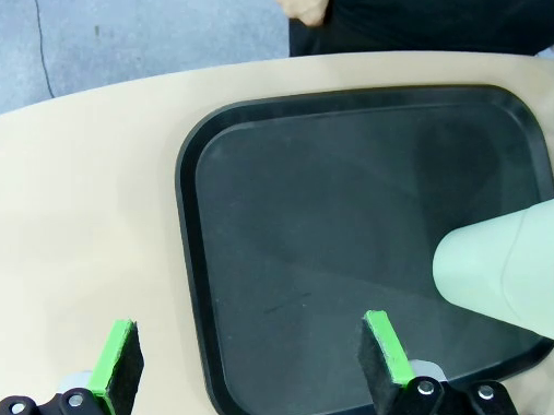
the spot at pixel <518, 255> depth from viewpoint: 19.0 cm
the spot at pixel <3, 34> ↔ the spot at pixel <226, 15> distance: 86.8 cm
est. distance the spot at pixel <491, 341> to the spot at pixel <7, 103>: 147.1 cm
the spot at pixel <226, 15> camera depth: 122.3 cm
the spot at pixel <3, 34> camera range: 114.7 cm
the spot at pixel <491, 341> depth estimate: 30.6 cm
